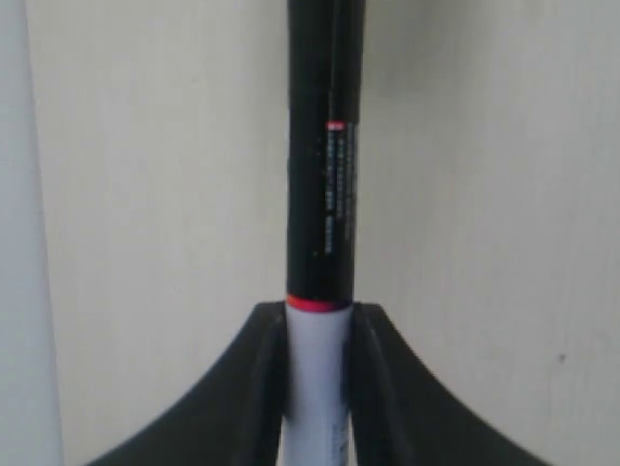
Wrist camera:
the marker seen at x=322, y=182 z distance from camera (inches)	3.7
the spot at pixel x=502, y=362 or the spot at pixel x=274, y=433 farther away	spot at pixel x=502, y=362
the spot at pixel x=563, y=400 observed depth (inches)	5.4
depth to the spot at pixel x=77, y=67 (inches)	8.8
